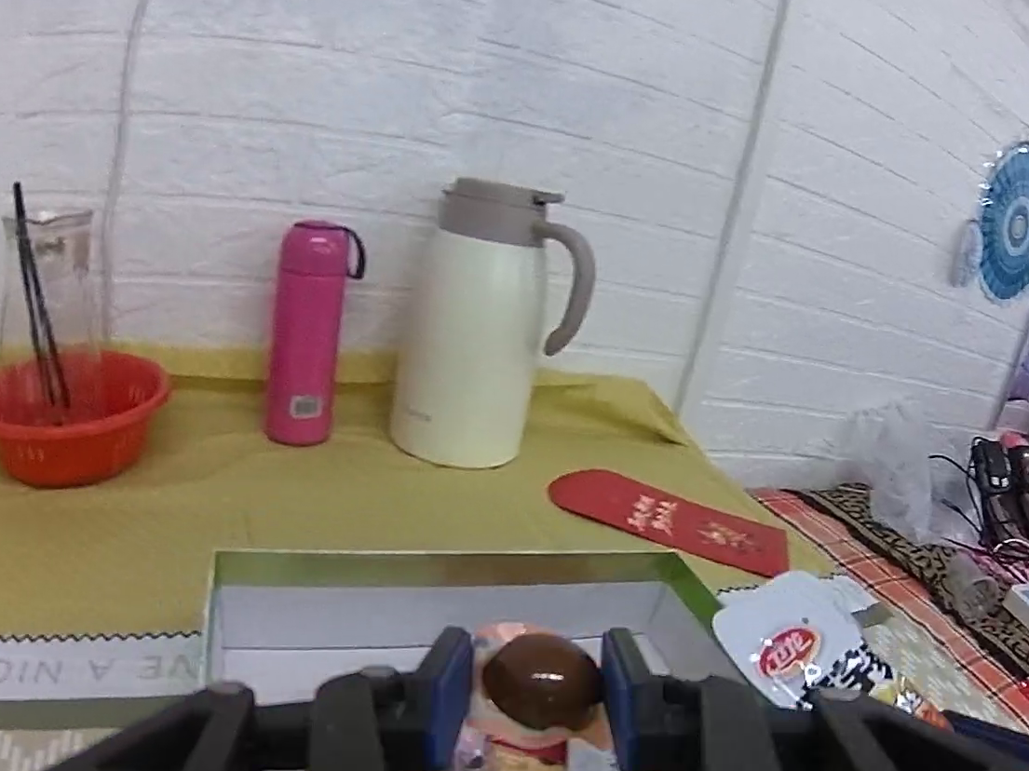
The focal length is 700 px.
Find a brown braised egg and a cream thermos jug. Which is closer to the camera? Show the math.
Brown braised egg: pixel (540, 680), depth ≈ 13.9 cm
Cream thermos jug: pixel (480, 321), depth ≈ 59.6 cm
Compare the depths: 13.9 < 59.6
Closer to the camera: brown braised egg
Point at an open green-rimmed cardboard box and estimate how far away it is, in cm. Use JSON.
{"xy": [441, 568], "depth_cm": 37.8}
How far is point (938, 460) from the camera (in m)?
1.001
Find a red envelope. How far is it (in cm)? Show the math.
Position in the image: (665, 521)
Edges: (554, 480), (790, 561)
Size in pixels = √((790 − 554)² + (561 − 480)²) = 250 px
Real size ≈ 23.4 cm
Distance = focal length × real size / size in pixels = 700 × 23.4 / 250 = 65.5 cm
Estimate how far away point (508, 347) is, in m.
0.614
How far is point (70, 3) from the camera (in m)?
0.385
